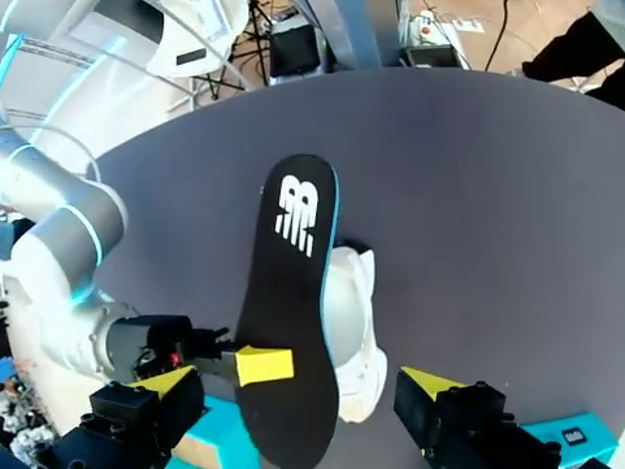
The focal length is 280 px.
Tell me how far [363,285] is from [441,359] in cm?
20.0

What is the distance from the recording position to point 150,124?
1616mm

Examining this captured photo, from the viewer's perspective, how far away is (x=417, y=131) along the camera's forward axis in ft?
1.315

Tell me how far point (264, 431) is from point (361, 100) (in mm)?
481

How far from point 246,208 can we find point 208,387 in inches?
15.79

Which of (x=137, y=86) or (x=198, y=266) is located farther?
(x=137, y=86)

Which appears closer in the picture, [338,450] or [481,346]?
[481,346]

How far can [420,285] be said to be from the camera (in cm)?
39.5

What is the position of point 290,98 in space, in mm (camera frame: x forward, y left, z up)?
(467, 38, 256)

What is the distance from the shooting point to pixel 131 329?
193mm

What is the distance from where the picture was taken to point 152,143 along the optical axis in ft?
1.885

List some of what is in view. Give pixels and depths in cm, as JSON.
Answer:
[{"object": "insole", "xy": [290, 300], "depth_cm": 19.2}]

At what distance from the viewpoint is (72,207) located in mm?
240

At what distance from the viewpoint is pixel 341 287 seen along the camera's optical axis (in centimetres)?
35.4

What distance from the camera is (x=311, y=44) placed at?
2.953ft

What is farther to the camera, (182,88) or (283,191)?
(182,88)

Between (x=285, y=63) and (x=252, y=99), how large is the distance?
597mm

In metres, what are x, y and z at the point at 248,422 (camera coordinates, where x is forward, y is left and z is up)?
(0.188, 0.053, -0.158)
